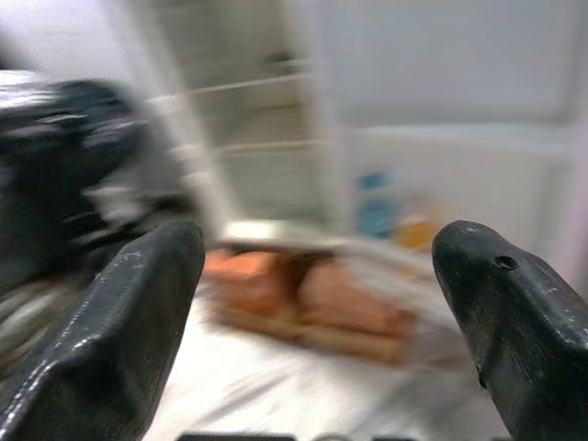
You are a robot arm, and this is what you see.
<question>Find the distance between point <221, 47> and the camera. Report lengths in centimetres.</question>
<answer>93.8 centimetres.</answer>
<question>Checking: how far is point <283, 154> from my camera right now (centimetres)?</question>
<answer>87.1 centimetres.</answer>
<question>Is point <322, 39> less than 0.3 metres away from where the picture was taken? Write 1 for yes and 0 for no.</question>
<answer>0</answer>
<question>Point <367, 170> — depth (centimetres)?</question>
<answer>59.4 centimetres.</answer>
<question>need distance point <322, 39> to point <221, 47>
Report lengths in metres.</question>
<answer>0.540 metres.</answer>
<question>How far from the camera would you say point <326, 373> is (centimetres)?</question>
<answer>88.5 centimetres.</answer>
